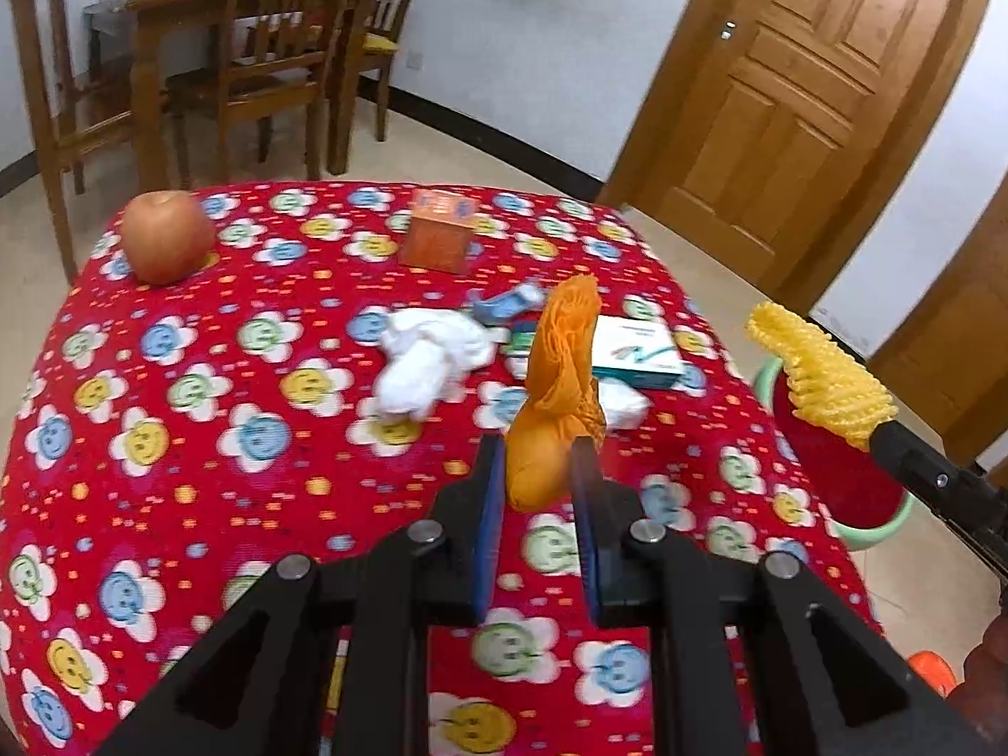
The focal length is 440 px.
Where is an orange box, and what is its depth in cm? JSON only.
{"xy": [442, 221], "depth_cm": 29.3}
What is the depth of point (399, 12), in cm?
127.6
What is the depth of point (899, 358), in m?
1.532
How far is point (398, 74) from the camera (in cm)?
185.1
